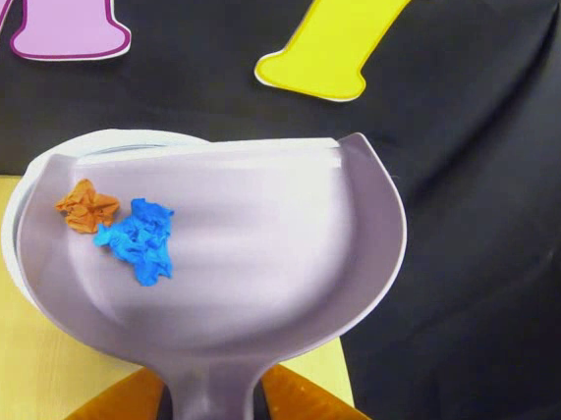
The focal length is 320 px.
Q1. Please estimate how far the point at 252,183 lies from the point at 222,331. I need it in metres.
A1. 0.097 metres

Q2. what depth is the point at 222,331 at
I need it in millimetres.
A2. 144 millimetres

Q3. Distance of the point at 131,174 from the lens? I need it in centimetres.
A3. 18.2 centimetres

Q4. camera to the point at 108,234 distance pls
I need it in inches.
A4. 6.3 inches

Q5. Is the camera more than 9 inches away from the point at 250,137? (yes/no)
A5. Yes

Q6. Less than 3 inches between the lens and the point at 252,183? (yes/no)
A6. No

